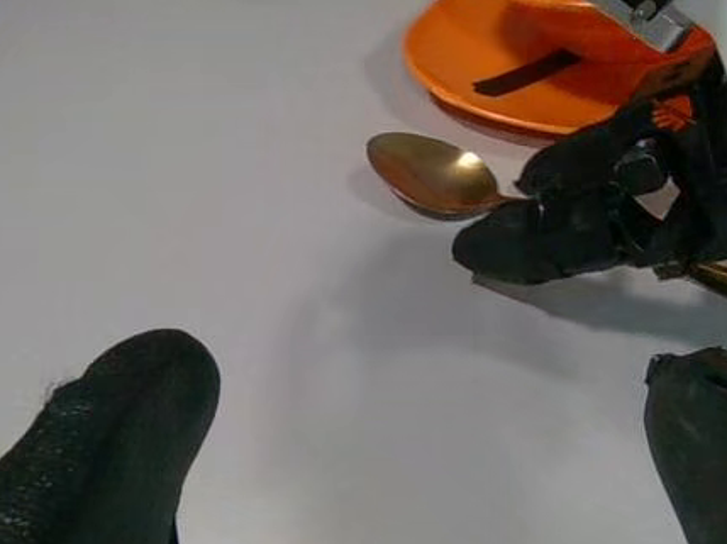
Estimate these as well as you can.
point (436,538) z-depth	204 mm
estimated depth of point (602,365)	233 mm
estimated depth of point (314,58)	412 mm
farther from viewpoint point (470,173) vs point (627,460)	point (470,173)
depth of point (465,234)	262 mm
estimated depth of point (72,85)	456 mm
